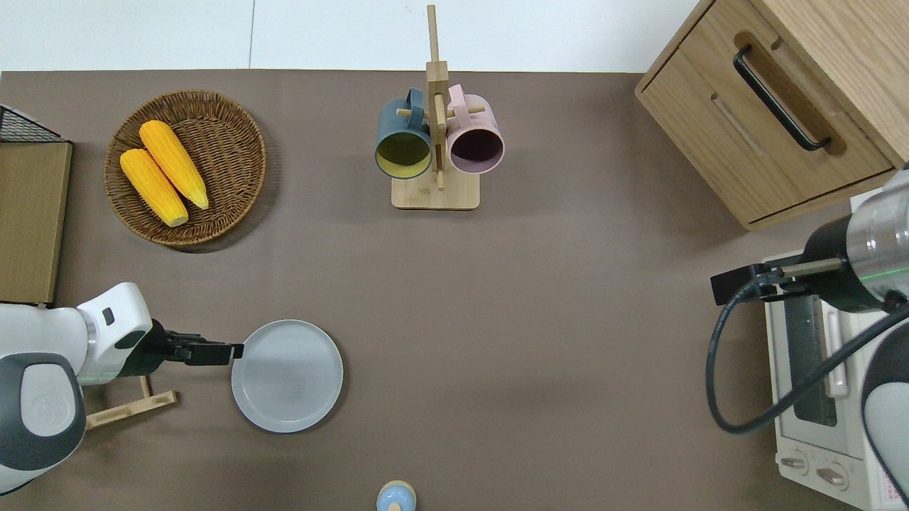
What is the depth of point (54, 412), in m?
0.459
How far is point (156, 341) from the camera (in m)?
0.610
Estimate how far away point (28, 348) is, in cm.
47.7
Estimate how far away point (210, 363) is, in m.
0.645
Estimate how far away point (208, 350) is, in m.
0.641
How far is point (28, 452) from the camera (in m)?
0.434
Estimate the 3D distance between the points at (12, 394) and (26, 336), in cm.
6.6
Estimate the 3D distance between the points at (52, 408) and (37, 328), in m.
0.086
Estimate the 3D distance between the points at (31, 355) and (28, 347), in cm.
1.4
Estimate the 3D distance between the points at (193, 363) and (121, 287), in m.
0.128
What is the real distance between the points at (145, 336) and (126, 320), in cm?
6.3
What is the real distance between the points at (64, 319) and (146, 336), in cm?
9.1
